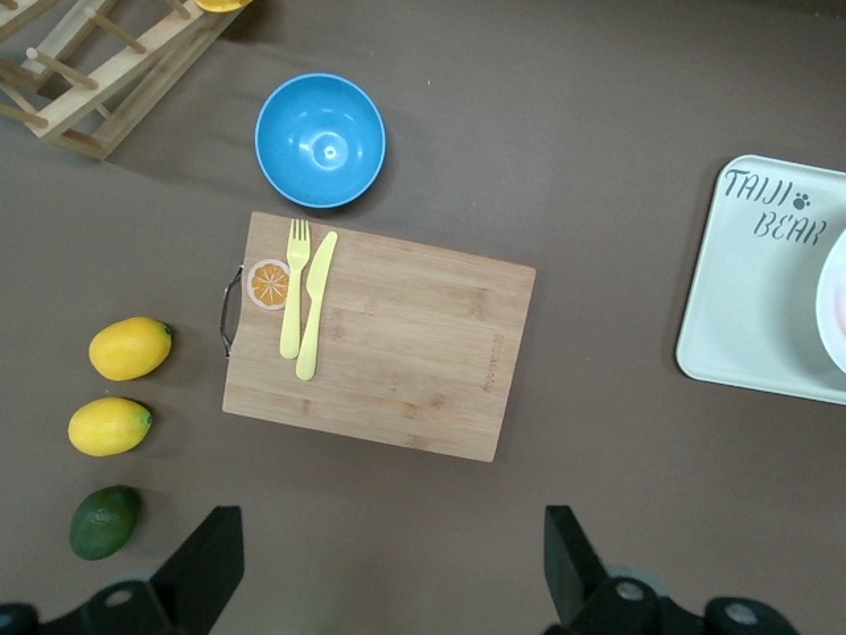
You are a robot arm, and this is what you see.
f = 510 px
**If the robot clears objects from right to left in the image, which does it pick first, the dark green fruit seen at x=103, y=521 or the orange seen at x=269, y=274?**
The orange

**If y coordinates were measured upward from the bottom edge of the photo, which of the orange seen at x=269, y=274 or the dark green fruit seen at x=103, y=521 would have the larger y?**
The orange

**In a vertically flipped version of this photo, is the dark green fruit seen at x=103, y=521 on the right or left?**
Left

**Does the orange seen at x=269, y=274 come after or before the image centre in a left-to-right scan?**
Before

